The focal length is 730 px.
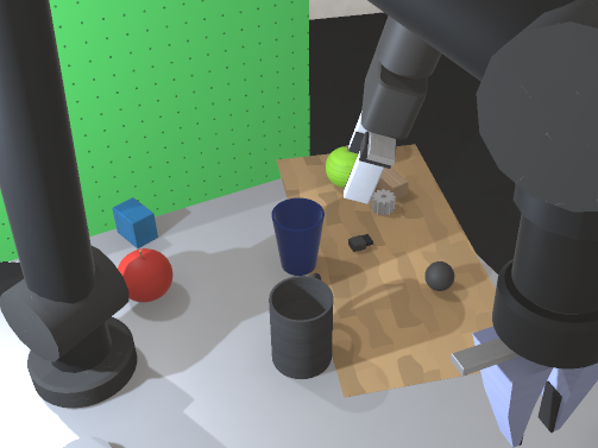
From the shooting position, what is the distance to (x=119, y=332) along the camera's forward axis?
2.910 ft

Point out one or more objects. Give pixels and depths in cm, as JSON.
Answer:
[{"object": "gear", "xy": [383, 202], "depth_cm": 108.7}, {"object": "cup", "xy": [297, 241], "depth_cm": 95.4}, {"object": "ball", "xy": [439, 276], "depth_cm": 95.1}]

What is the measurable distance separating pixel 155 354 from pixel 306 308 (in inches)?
7.51

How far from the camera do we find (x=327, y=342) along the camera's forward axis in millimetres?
852

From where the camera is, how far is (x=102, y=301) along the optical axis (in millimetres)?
800

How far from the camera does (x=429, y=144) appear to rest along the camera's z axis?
2681 mm

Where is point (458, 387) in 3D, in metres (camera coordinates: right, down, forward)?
(0.188, 0.193, 0.854)

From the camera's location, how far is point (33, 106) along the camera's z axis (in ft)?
2.002

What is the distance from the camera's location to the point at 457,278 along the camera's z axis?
0.994 meters

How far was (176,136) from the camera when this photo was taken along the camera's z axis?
1334 millimetres

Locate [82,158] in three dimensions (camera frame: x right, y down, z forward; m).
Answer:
(-0.367, -0.112, 1.275)

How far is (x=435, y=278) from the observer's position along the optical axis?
37.49 inches
